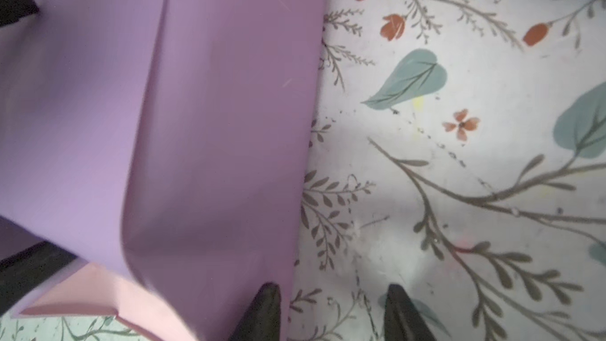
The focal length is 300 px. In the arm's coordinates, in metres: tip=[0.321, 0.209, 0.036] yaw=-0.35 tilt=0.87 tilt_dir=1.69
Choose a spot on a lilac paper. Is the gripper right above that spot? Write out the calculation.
Lilac paper: pixel (134, 140)
Where the gripper would land: (361, 290)
Offset right in the picture ≈ -0.026 m
Offset up in the picture ≈ 0.039 m
Picture right, in the arm's axes = (cos(yaw), sin(yaw)) = (cos(-0.35), sin(-0.35)) = (0.939, -0.343)
Picture up, in the arm's axes = (-sin(yaw), cos(yaw)) = (0.343, 0.939)
Move = offset right * picture right + offset up * picture up = -0.026 * (0.939, -0.343) + 0.039 * (0.343, 0.939) = (-0.011, 0.046) m
Goal = tip + move = (0.321, 0.209) + (-0.011, 0.046) = (0.310, 0.255) m
Distance to move = sqrt((-0.011)^2 + 0.046^2) = 0.047 m
Lined up (within 0.02 m)? 0.047 >= 0.02, so no
